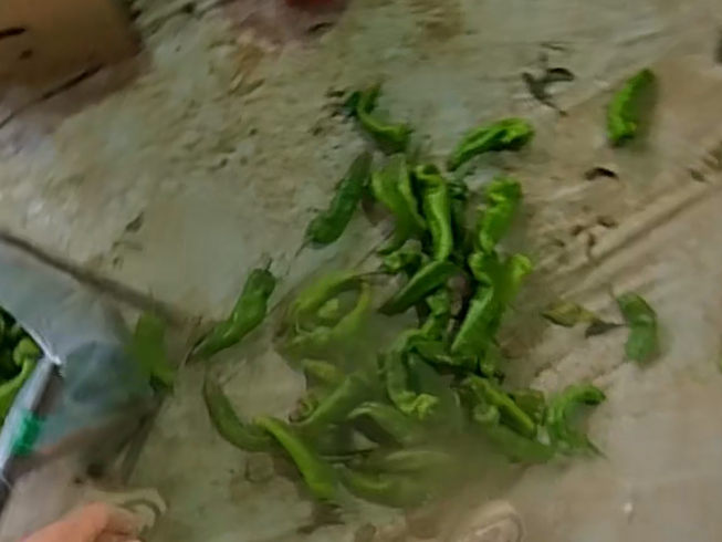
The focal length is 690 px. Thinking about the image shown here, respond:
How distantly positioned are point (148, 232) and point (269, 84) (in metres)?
0.34

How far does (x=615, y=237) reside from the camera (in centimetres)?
128.6

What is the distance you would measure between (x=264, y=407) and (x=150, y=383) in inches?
8.55

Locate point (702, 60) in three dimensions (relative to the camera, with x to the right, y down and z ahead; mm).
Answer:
(654, -404, 1359)

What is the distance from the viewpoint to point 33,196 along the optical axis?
119.6cm

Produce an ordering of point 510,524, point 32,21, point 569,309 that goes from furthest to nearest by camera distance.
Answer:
point 569,309 > point 510,524 > point 32,21

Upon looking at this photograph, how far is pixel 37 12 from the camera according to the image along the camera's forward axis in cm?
100.1

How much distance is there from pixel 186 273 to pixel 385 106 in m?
0.47

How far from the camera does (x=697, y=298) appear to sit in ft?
4.12

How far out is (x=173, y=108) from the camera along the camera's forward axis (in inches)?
48.25

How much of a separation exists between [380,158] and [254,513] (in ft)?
2.17

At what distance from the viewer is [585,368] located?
4.105 feet

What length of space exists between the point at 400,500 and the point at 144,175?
2.402ft

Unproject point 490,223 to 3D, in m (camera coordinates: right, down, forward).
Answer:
(0.226, -0.082, 1.219)

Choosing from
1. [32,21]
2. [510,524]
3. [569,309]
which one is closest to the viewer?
[32,21]

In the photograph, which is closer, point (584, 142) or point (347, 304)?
point (347, 304)

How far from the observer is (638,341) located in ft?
4.18

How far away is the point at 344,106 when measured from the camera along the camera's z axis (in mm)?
1253

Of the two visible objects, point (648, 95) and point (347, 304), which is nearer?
point (347, 304)

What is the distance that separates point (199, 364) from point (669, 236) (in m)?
0.93

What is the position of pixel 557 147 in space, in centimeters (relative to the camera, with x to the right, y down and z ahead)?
(38.4, -24.2, 137.0)

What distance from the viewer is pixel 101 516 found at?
48.7 centimetres
